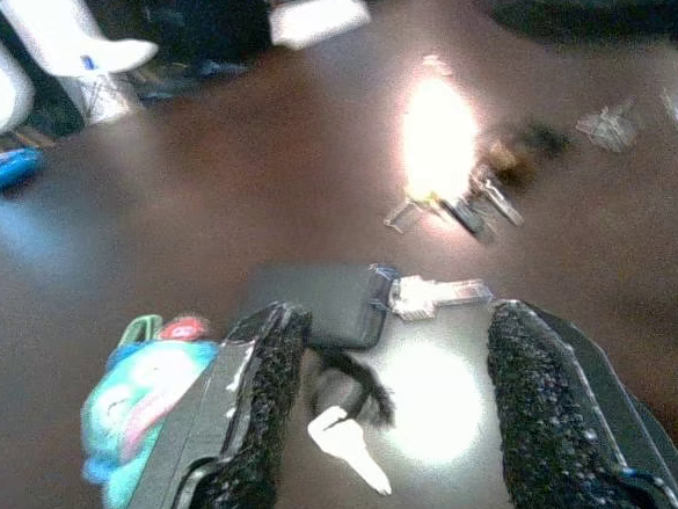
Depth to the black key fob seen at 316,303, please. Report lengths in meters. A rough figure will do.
0.28 m.

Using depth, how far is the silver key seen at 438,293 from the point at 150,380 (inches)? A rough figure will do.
6 in.

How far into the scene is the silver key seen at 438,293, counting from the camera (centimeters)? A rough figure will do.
26 cm.

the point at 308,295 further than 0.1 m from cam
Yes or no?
Yes.

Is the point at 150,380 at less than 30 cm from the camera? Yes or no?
Yes.

